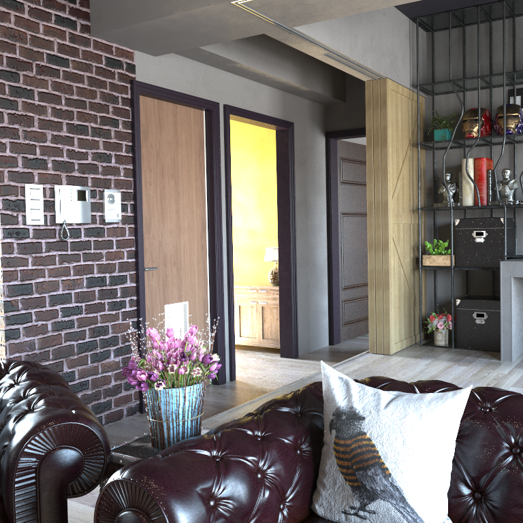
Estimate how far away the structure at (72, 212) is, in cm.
410.1
